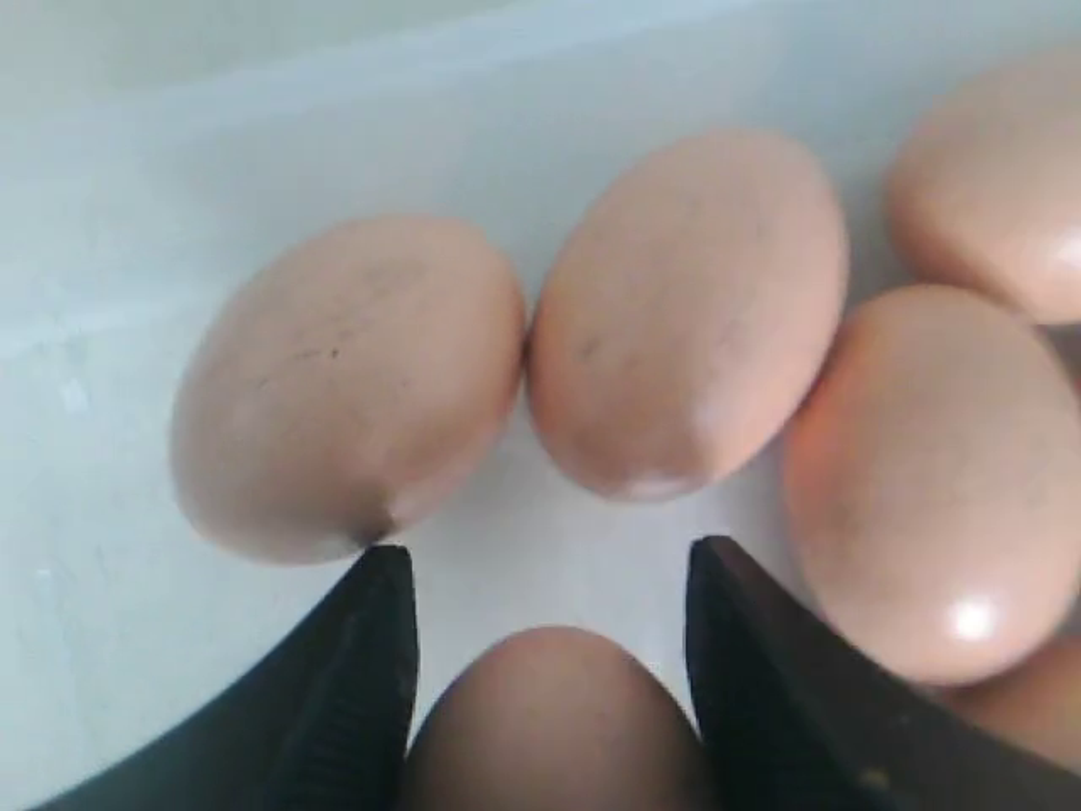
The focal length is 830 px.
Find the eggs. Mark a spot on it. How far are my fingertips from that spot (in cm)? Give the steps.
Where the fingertips would meet: pixel (549, 606), depth ≈ 12.0 cm
Eggs: pixel (676, 321), depth ≈ 11.4 cm
Ahead = object depth − fingertip depth = 11.4 − 12.0 = -0.6 cm
Right of the fingertips ≈ 1.7 cm
Down from the fingertips ≈ -4.1 cm
Distance = √(ahead² + right² + down²) = √((-0.6)² + 1.7² + (-4.1)²) = 4.5 cm
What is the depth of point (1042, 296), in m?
0.127
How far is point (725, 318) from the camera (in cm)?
11.3
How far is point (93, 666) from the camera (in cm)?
15.2
